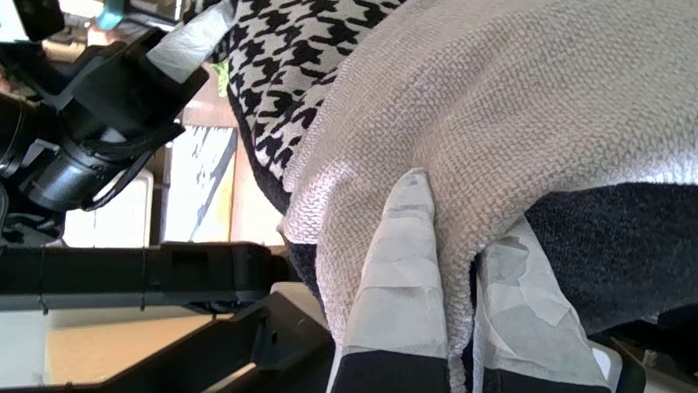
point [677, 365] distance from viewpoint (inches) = 20
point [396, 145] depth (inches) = 6
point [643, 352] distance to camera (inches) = 20
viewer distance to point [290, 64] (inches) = 11
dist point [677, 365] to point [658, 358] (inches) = 1
